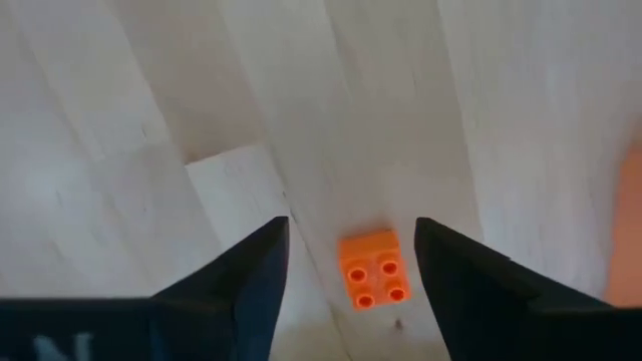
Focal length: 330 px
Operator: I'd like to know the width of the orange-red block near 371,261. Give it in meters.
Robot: 0.03
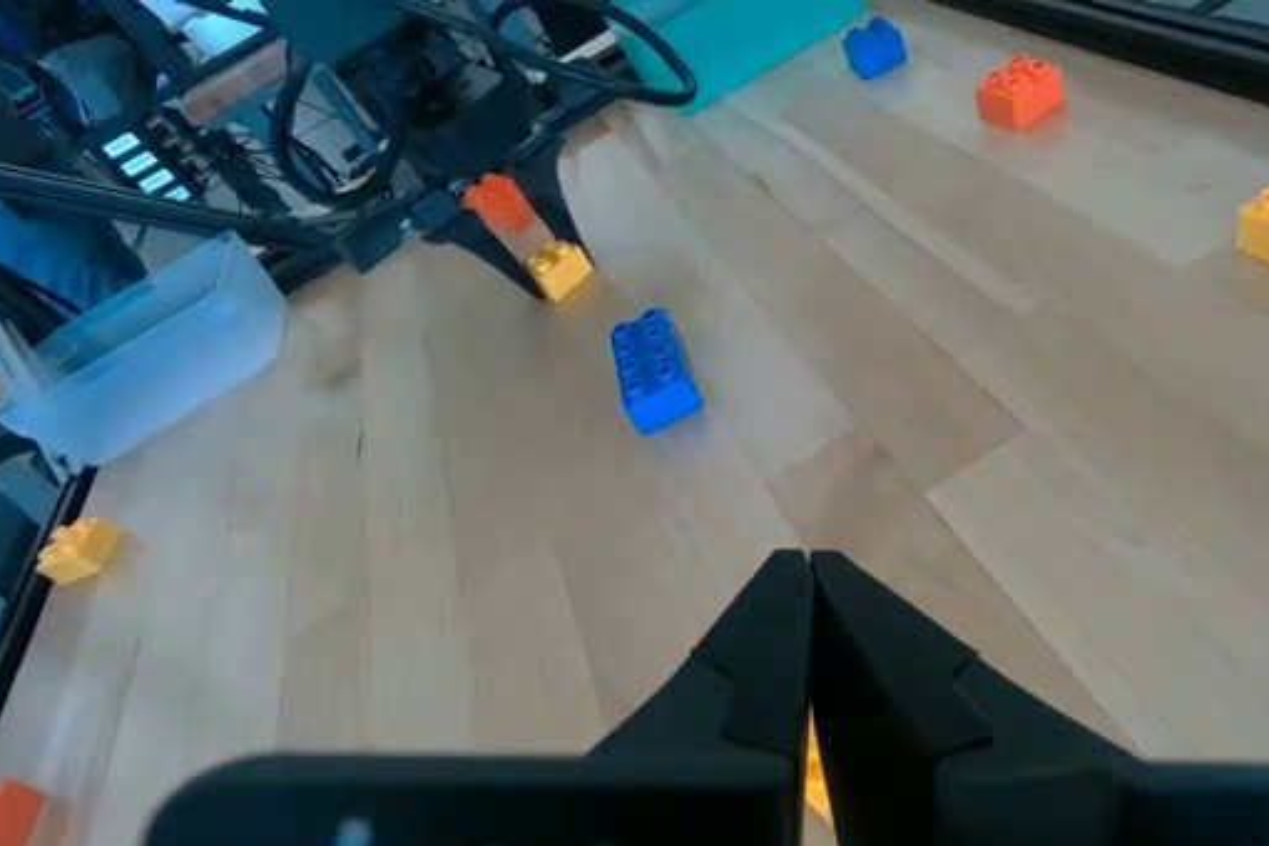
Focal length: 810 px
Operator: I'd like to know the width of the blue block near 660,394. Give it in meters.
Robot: 0.03
